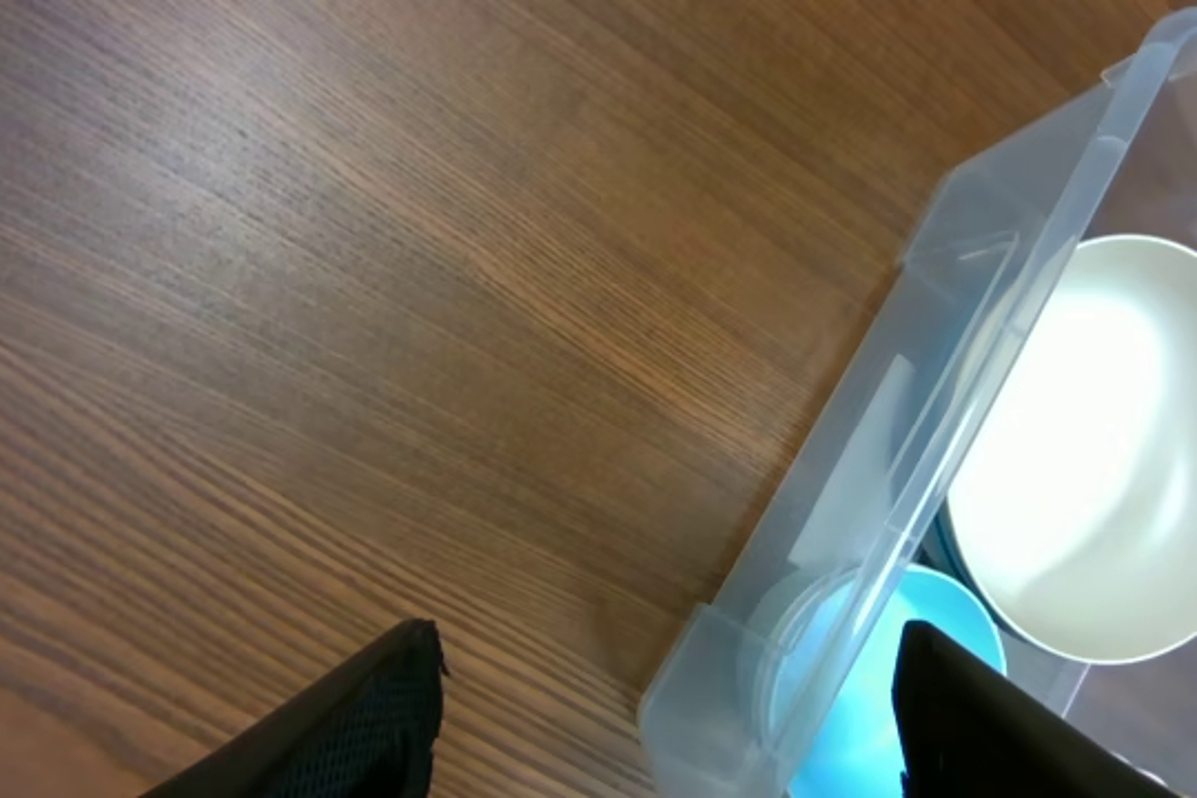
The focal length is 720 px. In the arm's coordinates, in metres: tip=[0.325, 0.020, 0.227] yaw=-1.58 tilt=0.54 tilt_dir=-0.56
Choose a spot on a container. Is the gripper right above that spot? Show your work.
Container: pixel (1191, 156)
Spot straight below the gripper: (509, 471)
Offset right in the picture ≈ 0.280 m
Offset up in the picture ≈ 0.143 m
Picture right, in the arm's axes = (cos(yaw), sin(yaw)) = (cos(-1.58), sin(-1.58)) = (-0.009, -1.000)
Picture up, in the arm's axes = (-sin(yaw), cos(yaw)) = (1.000, -0.009)
Move = offset right × picture right + offset up × picture up = 0.280 × (-0.009, -1.000) + 0.143 × (1.000, -0.009) = (0.140, -0.281) m
Goal = tip + move = (0.325, 0.020) + (0.140, -0.281) = (0.465, -0.261) m
Length of the move = √(0.140² + (-0.281)²) = 0.314 m
Lined up (within 0.02 m)? 0.314 ≥ 0.02, so no
